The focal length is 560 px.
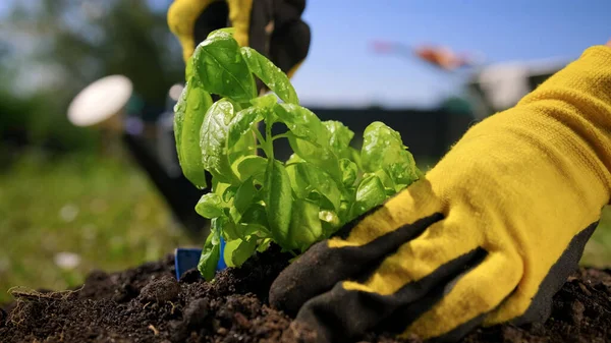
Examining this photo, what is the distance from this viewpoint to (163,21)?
12312 mm

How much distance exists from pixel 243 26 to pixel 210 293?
0.73m

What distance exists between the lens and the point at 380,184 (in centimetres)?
101

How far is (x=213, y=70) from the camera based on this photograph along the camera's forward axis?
94 centimetres

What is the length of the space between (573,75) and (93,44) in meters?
12.5

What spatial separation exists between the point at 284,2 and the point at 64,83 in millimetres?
11096

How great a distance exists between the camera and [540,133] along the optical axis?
1029 millimetres

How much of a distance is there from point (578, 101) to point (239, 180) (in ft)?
2.15

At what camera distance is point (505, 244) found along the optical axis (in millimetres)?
915

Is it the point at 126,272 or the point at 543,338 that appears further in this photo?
the point at 126,272

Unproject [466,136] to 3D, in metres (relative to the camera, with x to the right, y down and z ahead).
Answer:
(0.32, -0.07, 1.10)

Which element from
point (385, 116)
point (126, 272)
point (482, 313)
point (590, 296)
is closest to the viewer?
point (482, 313)

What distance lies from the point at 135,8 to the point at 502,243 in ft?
41.2

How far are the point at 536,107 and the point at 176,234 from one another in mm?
2869

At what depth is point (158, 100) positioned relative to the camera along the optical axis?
1239 cm

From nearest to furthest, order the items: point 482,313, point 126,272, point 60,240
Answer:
point 482,313, point 126,272, point 60,240

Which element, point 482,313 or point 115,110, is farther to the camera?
point 115,110

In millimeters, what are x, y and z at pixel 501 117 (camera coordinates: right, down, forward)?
(383, -106, 1095)

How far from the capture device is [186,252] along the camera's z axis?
4.76ft

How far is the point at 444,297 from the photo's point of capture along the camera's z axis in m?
0.90

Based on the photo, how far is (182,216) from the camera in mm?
3635

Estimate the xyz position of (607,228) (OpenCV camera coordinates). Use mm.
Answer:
(1868, 353, 3465)

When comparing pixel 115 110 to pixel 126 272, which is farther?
pixel 115 110
